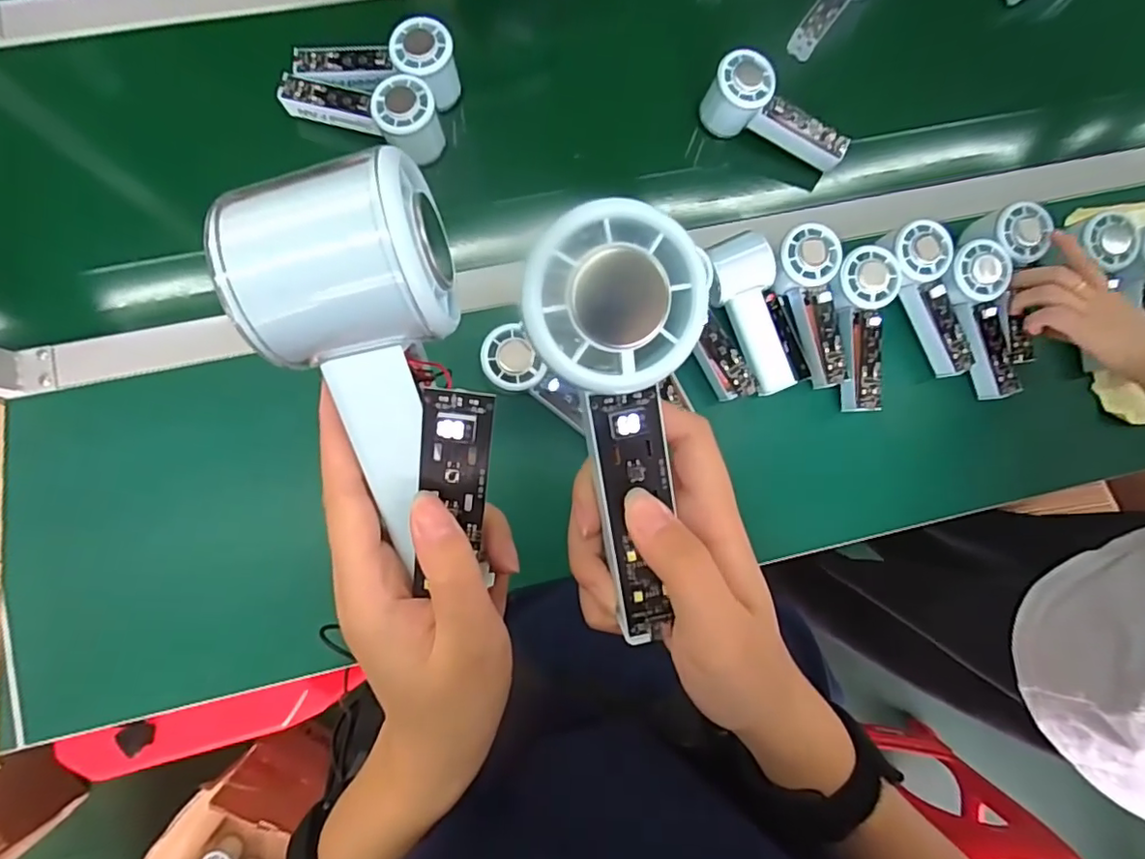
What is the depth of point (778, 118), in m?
0.549
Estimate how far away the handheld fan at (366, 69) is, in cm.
54.0
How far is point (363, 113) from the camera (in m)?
0.513
